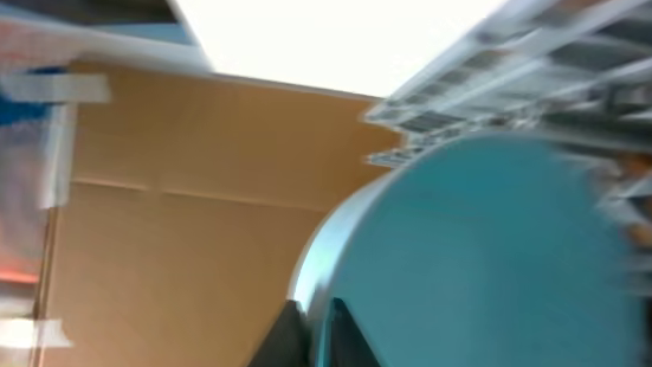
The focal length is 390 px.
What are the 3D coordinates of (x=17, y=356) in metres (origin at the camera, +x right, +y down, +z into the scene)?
(-0.559, 0.314, 0.660)

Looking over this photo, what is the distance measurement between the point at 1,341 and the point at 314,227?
0.60 meters

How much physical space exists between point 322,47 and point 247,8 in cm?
11.8

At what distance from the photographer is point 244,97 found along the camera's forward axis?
0.71 m

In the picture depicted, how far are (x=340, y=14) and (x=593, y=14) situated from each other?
29.5 cm

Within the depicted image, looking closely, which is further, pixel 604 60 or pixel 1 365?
pixel 1 365

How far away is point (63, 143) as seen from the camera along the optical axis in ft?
2.22

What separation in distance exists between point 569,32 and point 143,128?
675mm

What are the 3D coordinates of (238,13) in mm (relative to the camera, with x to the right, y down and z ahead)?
(-107, -207, 467)

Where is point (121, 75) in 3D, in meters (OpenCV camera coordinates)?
(-0.375, -0.198, 0.690)

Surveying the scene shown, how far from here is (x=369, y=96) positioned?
723 mm

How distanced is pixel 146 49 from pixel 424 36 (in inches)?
18.69

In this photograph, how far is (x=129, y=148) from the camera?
2.255 ft

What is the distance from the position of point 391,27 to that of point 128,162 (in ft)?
1.70

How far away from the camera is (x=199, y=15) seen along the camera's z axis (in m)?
0.49

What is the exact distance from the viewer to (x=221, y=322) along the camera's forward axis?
0.69 m

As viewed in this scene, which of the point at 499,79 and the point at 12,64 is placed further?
the point at 12,64

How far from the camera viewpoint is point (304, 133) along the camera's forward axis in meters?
0.71

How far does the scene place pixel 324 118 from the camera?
717 mm

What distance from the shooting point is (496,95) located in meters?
0.29

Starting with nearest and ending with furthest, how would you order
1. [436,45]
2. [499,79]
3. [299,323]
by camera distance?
[299,323]
[499,79]
[436,45]

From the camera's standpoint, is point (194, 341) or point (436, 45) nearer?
point (436, 45)

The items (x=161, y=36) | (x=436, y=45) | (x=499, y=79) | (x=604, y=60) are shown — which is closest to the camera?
(x=604, y=60)
